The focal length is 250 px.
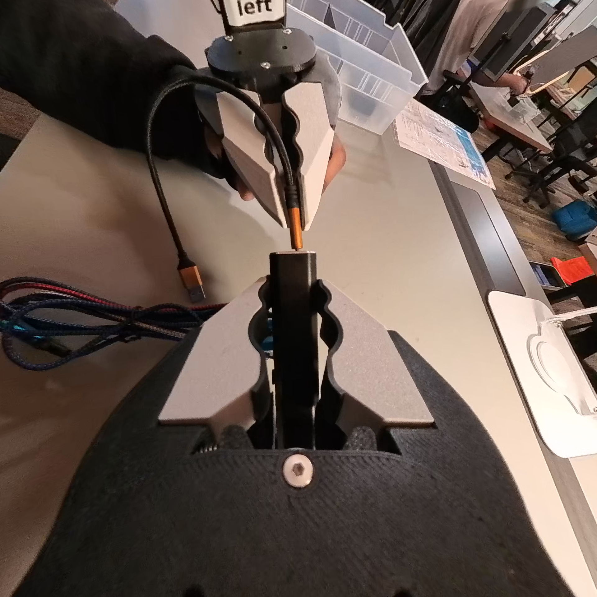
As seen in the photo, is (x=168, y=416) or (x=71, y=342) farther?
(x=71, y=342)

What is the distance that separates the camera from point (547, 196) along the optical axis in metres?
3.367

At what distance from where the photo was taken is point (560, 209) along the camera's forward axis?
10.630 ft

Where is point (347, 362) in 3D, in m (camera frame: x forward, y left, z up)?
(0.081, -0.016, -0.021)

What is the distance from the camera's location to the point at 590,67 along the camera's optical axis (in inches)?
124.85

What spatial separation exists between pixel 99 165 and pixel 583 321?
3.561 meters

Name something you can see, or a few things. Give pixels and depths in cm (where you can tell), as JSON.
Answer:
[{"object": "clear plastic bin", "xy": [365, 74]}, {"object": "paper sheet", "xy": [442, 139], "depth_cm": 59.5}, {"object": "black braided cable", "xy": [155, 161]}, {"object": "grey table", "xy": [387, 226], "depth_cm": 37.4}, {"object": "black USB hub", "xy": [293, 323], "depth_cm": 12.9}]

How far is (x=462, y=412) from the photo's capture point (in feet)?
0.220

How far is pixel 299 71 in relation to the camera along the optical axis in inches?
6.51

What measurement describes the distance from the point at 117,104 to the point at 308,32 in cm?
28.7

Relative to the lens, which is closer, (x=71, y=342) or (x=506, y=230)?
(x=71, y=342)

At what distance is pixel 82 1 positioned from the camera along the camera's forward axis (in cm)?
20.7

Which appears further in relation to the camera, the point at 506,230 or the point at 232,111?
the point at 506,230

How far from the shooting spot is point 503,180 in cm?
319.3

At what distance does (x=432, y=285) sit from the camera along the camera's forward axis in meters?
0.355

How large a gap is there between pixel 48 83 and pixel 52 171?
0.232 feet

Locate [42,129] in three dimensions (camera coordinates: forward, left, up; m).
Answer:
(0.234, 0.239, 0.158)

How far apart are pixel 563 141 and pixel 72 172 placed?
4.434 meters
